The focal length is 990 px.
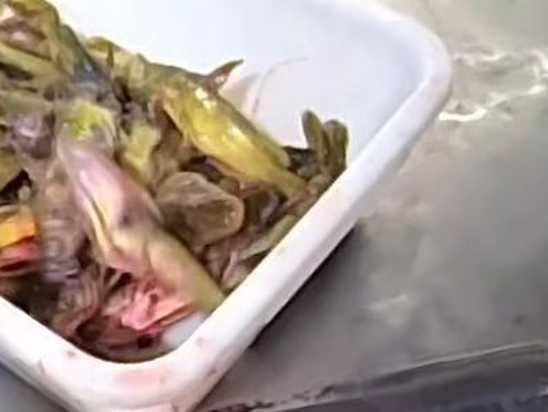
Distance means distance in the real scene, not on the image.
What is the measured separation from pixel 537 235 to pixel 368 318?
0.451ft

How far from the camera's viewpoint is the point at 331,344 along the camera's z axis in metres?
0.603

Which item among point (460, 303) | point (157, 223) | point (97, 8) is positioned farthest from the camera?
point (97, 8)

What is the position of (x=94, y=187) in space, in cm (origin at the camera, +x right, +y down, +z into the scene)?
(-9.9, -1.0, 54.3)

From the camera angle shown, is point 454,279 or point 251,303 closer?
point 251,303

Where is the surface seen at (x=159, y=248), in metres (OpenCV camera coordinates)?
(-0.064, 0.024, 0.552)

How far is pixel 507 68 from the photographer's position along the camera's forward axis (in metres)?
0.724

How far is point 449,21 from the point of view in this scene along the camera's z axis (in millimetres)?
764

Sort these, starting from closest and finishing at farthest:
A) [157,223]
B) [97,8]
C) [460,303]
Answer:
1. [157,223]
2. [460,303]
3. [97,8]

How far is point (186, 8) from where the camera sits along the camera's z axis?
677mm

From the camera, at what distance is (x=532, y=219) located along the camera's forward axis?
2.232 ft

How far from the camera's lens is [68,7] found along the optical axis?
714 mm

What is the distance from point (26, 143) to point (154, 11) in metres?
0.145

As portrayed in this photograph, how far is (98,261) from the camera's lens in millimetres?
564

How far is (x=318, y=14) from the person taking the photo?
0.621 m

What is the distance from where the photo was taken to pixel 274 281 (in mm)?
469

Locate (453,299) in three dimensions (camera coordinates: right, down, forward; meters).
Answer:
(0.107, 0.057, 0.618)

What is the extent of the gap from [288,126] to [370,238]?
91 millimetres

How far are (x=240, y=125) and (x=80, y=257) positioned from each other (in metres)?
0.129

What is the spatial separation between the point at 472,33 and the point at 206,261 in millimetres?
294

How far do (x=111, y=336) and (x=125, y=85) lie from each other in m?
0.201

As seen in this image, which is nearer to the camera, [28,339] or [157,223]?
[28,339]

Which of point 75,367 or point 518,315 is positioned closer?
point 75,367
